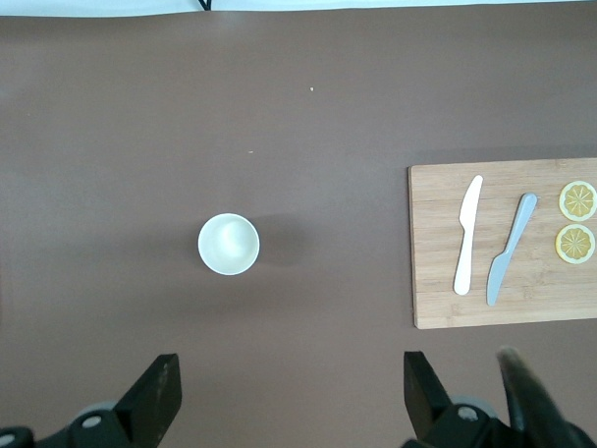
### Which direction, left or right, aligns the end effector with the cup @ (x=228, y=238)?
left

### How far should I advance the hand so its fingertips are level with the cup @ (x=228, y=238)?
365 millimeters

